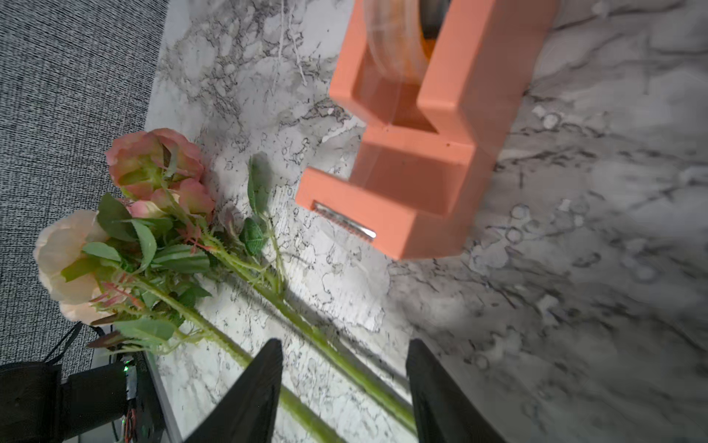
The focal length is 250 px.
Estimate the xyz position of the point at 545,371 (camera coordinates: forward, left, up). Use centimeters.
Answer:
(8.5, -6.9, -5.0)

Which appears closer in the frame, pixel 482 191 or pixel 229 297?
pixel 482 191

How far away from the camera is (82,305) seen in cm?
19.9

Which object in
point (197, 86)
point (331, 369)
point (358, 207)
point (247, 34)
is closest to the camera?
point (358, 207)

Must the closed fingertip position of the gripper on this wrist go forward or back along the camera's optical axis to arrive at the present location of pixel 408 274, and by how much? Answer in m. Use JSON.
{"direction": "forward", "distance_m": 0.024}

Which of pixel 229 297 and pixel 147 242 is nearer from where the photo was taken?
pixel 147 242

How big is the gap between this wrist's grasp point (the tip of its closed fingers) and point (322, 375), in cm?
6.4

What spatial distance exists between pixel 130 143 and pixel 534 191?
0.304 metres

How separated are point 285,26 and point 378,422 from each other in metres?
0.266

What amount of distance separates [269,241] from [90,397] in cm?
31.7

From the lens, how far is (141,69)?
1.640ft

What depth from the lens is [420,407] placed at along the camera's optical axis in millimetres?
84

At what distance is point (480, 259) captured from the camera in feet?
0.330

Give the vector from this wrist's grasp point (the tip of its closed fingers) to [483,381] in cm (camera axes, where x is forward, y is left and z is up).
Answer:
(0.1, -5.3, -0.9)

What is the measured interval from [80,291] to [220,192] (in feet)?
0.415

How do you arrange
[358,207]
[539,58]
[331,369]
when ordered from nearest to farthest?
1. [358,207]
2. [539,58]
3. [331,369]

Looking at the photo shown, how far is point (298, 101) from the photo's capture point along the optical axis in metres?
0.186

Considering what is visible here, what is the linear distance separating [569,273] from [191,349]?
1.017 feet

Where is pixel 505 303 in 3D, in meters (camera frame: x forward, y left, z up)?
(0.094, -0.061, -0.031)

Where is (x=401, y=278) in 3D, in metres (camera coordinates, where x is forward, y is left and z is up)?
(0.121, -0.027, -0.029)

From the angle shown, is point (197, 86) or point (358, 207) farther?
point (197, 86)

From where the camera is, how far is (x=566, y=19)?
0.091m

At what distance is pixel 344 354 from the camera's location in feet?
0.450

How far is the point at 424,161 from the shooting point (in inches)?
3.32

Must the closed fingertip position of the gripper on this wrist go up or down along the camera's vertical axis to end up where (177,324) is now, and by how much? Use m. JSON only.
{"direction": "down", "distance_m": 0.031}

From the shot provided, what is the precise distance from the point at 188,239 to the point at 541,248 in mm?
236

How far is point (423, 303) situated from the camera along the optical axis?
0.371 feet
